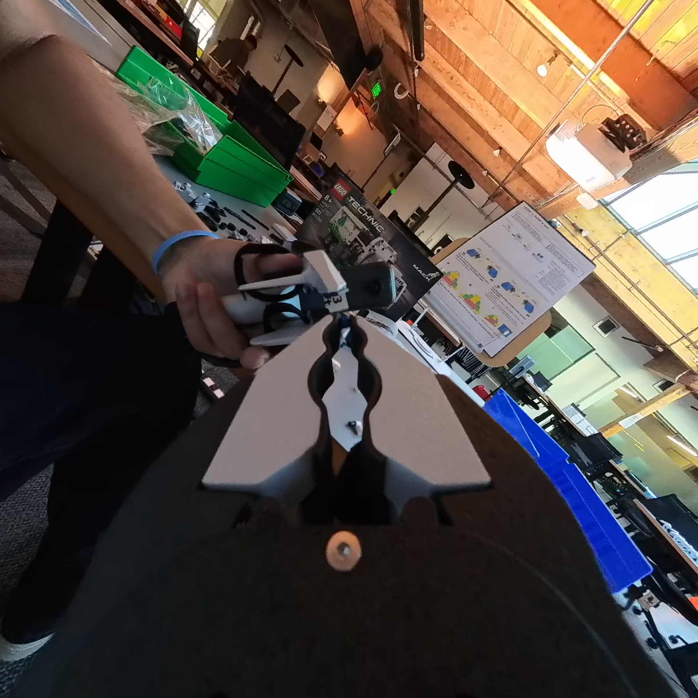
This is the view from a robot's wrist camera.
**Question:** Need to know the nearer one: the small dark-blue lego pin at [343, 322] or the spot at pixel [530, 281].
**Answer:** Of the small dark-blue lego pin at [343, 322] and the spot at pixel [530, 281], the lower depth value goes to the small dark-blue lego pin at [343, 322].

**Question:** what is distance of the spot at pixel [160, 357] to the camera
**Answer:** Measured from the camera, the spot at pixel [160, 357] is 0.38 meters away.

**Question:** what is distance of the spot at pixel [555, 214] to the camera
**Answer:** From where the picture was taken, the spot at pixel [555, 214] is about 4.86 meters away.

